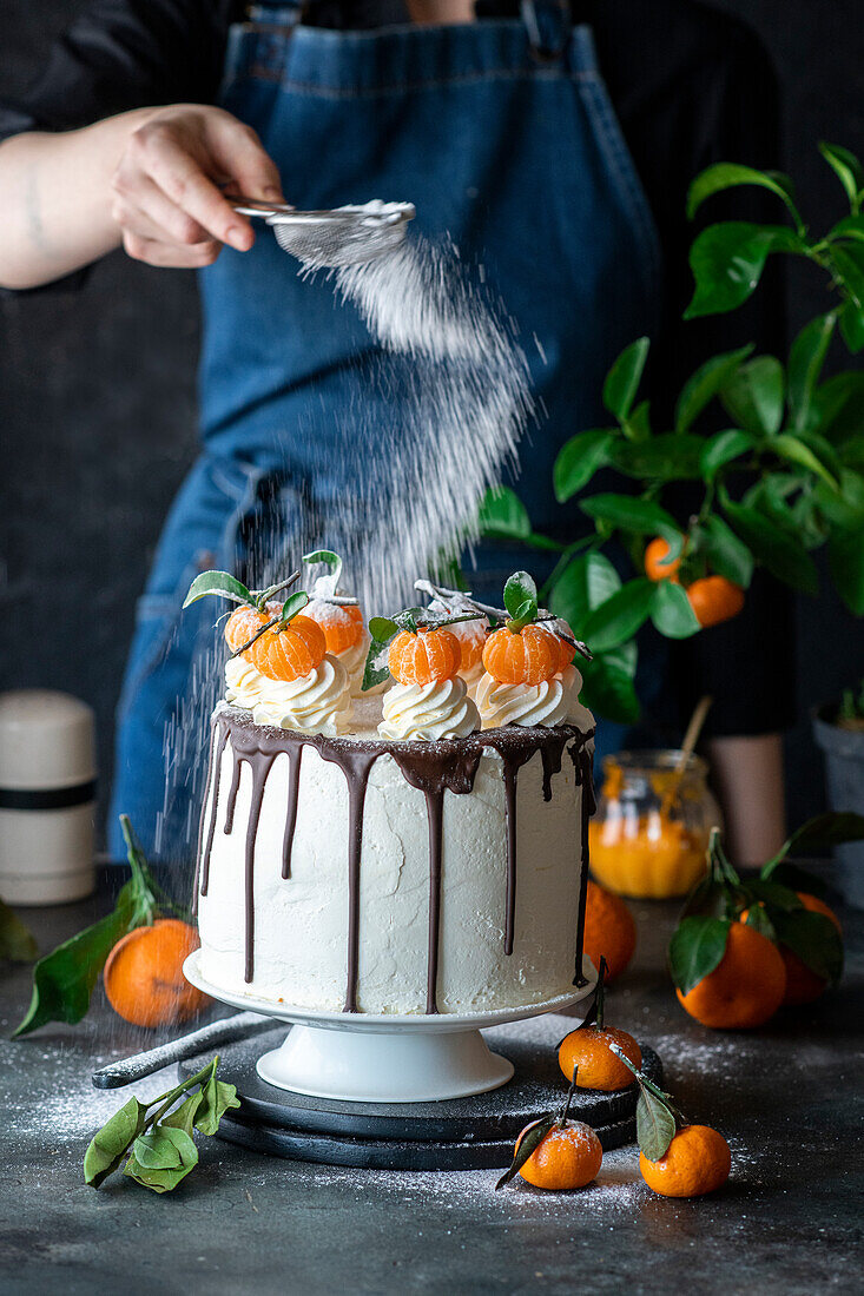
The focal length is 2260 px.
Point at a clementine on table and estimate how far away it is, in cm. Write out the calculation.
Position in the image: (739, 984)
Endpoints: (705, 1025), (772, 944)
Apparent span = √((772 − 705)² + (1025 − 944)²) = 105 px
Real span ≈ 5.2 cm
Depth = focal length × real span ÷ apparent span = 2260 × 5.2 ÷ 105 = 111.9 cm
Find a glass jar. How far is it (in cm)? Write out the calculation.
Position in the image: (652, 825)
Endpoints: (640, 898), (663, 751)
Apparent span = √((663 − 640)² + (898 − 751)²) = 149 px
Real span ≈ 9.1 cm
Depth = focal length × real span ÷ apparent span = 2260 × 9.1 ÷ 149 = 138.0 cm
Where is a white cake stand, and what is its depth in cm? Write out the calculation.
Position in the image: (386, 1047)
Endpoints: (188, 977), (576, 1024)
Apparent span = √((576 − 188)² + (1024 − 977)²) = 391 px
Real span ≈ 17.5 cm
Depth = focal length × real span ÷ apparent span = 2260 × 17.5 ÷ 391 = 101.2 cm
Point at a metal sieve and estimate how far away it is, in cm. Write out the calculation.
Position in the image: (332, 231)
Endpoints: (233, 209), (403, 235)
Apparent span = √((403 − 233)² + (235 − 209)²) = 172 px
Real span ≈ 8.9 cm
Depth = focal length × real span ÷ apparent span = 2260 × 8.9 ÷ 172 = 116.9 cm
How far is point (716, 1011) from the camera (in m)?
1.12
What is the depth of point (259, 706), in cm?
99.3
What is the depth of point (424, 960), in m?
0.97
